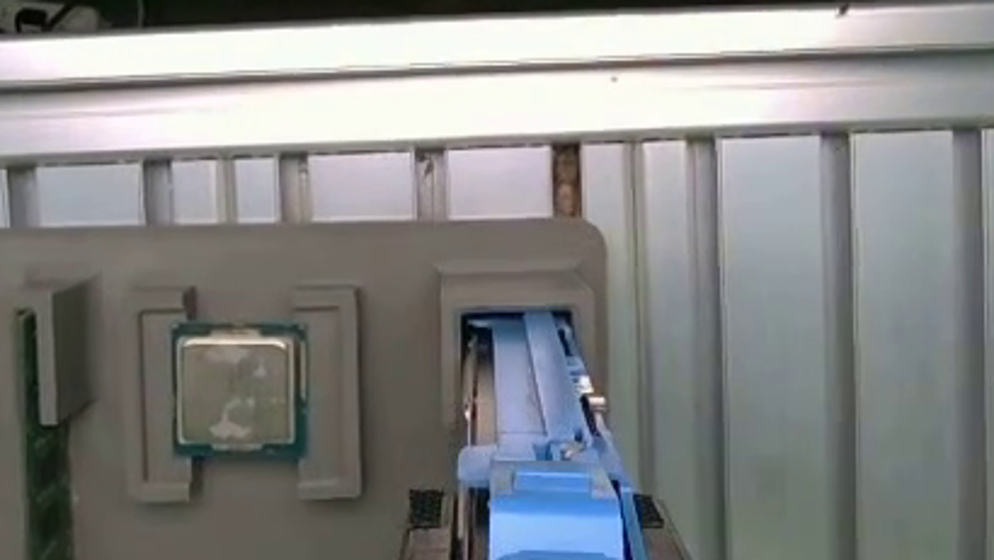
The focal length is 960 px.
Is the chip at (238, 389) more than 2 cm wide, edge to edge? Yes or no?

yes

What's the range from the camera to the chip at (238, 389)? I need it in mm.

about 262 mm

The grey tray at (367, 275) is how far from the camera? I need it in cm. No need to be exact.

about 27 cm

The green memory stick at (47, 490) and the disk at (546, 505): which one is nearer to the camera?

the disk

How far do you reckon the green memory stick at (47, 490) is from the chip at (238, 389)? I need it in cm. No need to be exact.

about 6 cm

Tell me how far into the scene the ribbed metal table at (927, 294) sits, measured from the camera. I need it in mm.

about 287 mm

